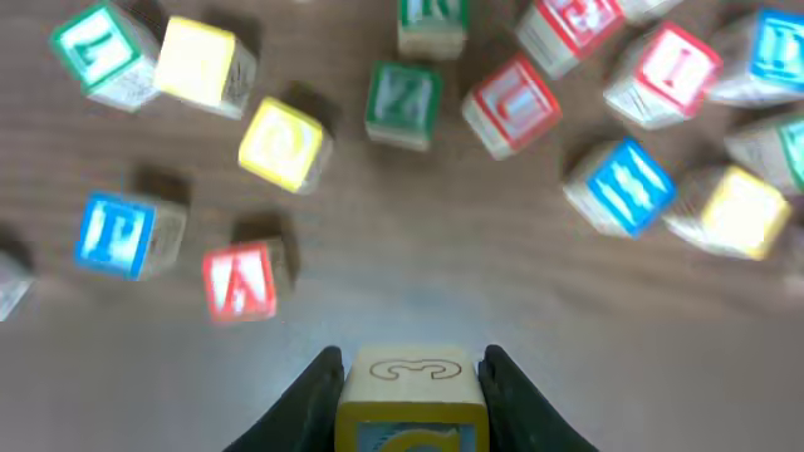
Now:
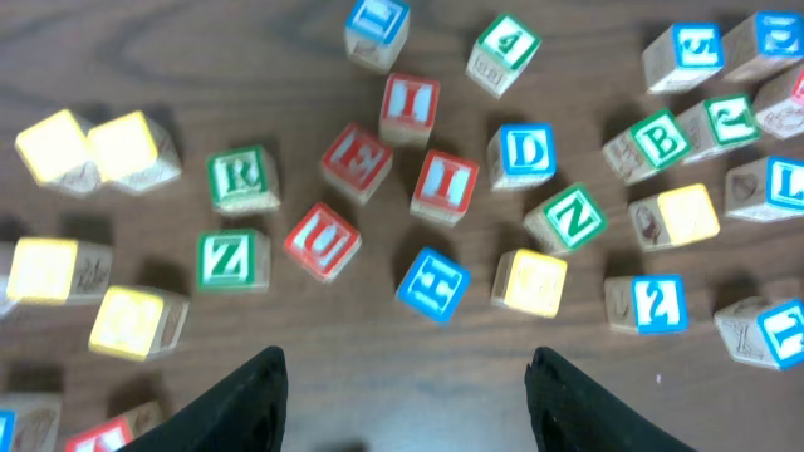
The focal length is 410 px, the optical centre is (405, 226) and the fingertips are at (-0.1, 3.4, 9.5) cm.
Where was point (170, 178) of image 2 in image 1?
out of view
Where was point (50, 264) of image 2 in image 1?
[204, 55]
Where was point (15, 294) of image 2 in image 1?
[160, 83]
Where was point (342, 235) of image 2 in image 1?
[543, 102]
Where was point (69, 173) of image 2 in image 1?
out of view
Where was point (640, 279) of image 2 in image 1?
out of view
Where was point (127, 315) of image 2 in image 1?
[281, 136]
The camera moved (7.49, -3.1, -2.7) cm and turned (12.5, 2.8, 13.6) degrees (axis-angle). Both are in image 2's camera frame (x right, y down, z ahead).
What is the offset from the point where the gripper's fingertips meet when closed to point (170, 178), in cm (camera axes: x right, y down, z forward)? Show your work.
Match in image 1: out of view, so can't triangulate
Depth ≈ 24.6 cm
Right of the camera = (x - centre x) · depth / focal length = (170 - 405) · 24.6 / 410 = -14.1 cm
Down from the camera = (y - centre y) · depth / focal length = (178 - 226) · 24.6 / 410 = -2.9 cm
From the fingertips = (right, down, depth) - fingertips = (-14.1, -2.9, 24.6) - (-0.1, 3.4, 9.5) = (-14.0, -6.3, 15.1) cm
Between the fingers? no
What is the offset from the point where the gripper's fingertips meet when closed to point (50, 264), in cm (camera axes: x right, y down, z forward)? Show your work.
Match in image 1: (204, 55)
Lens distortion: small
With the camera's turn undone = (204, 55) rotated by (-12.5, -2.8, -13.6) degrees = (166, 201)
Disparity in x = 166 - 50 = 116 px
Pixels from centre = 166 - 405 = -239 px
Depth = (focal length · move right - pixels from centre · move ahead) / disparity = (410 · 7.49 - (-239) · (-2.7)) / 116 = (3070.9 - 645.3) / 116 = 2425.6 / 116 = 20.9 cm
Right of the camera ≈ -18.3 cm
Down from the camera ≈ 2.0 cm
From the fingertips = (right, down, depth) - fingertips = (-18.3, 2.0, 20.9) - (-0.1, 3.4, 9.5) = (-18.2, -1.4, 11.4) cm
Between the fingers? no
